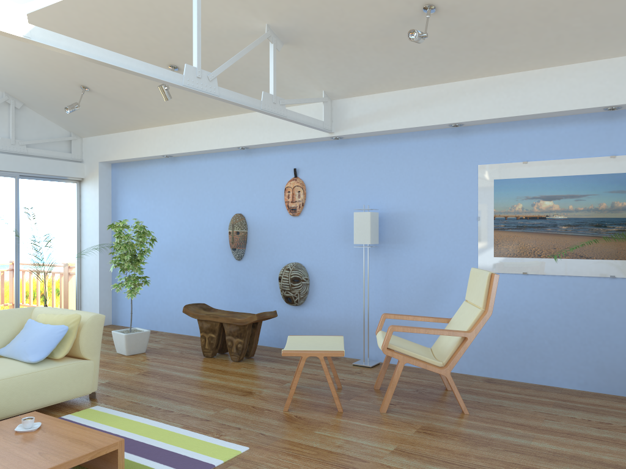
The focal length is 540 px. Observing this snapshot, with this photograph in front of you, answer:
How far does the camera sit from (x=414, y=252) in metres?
5.06

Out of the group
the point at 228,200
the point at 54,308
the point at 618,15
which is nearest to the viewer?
the point at 618,15

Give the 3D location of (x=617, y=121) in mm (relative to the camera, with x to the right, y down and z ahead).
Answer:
(2343, -867, 4168)

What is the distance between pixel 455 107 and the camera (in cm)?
464

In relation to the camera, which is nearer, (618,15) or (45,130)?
(618,15)

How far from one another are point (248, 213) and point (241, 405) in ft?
8.64

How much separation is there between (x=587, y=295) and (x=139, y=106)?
4974 millimetres

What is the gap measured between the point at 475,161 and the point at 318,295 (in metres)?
2.07

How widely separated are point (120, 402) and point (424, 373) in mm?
2556

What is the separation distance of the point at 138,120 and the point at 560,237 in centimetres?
486

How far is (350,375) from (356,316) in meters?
0.77

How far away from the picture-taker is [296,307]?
227 inches

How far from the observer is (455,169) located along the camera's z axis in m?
4.85

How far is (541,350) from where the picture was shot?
4.47m

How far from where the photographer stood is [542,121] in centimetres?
446

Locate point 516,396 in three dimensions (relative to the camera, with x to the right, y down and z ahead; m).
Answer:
(1.57, 1.24, 4.17)

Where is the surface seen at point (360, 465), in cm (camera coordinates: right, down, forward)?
(26, 125, 293)

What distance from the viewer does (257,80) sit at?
522 cm

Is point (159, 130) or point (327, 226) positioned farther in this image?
point (159, 130)

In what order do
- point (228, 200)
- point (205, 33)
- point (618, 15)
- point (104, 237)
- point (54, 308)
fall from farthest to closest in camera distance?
point (104, 237)
point (228, 200)
point (205, 33)
point (54, 308)
point (618, 15)

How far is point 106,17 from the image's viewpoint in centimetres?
474

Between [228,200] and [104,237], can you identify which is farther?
[104,237]

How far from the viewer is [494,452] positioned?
3.10 m
